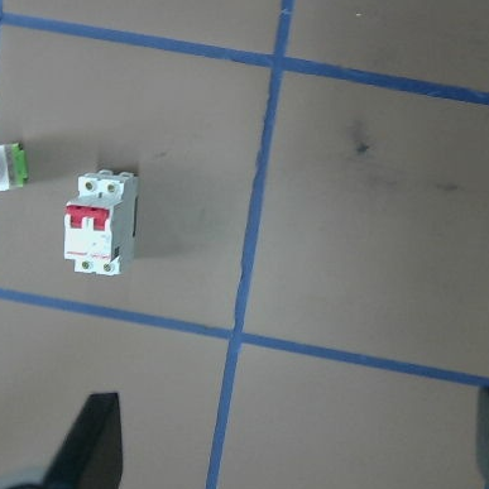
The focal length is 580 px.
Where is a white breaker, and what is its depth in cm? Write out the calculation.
Location: (100, 219)
Opposite edges: (97, 273), (103, 170)
Size in the image = √((103 − 97)² + (273 − 170)²) = 103 px
Real size ≈ 8.1 cm
Distance = focal length × real size ÷ size in the image = 580 × 8.1 ÷ 103 = 45.6 cm
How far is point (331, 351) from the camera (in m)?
0.504
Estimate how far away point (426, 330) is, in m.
0.495
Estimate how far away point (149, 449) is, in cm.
53.0
